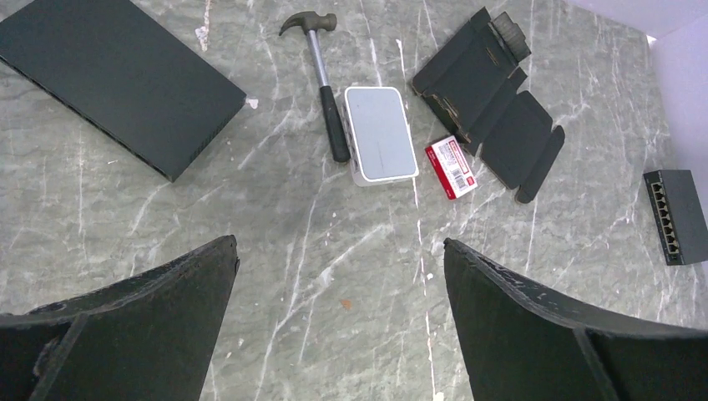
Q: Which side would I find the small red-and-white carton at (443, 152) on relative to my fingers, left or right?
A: From what I can see, right.
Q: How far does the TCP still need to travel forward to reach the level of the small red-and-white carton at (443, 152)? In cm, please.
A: 23.2 cm or so.
